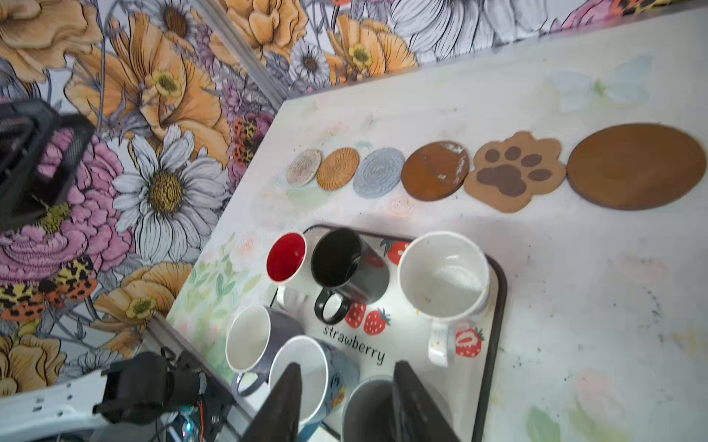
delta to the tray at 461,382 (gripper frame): 13 centimetres to the right, 18 centimetres down, 12 centimetres forward
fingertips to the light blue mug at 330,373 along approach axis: 11 centimetres
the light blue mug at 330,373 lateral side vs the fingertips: left
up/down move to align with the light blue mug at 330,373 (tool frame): 15 centimetres down
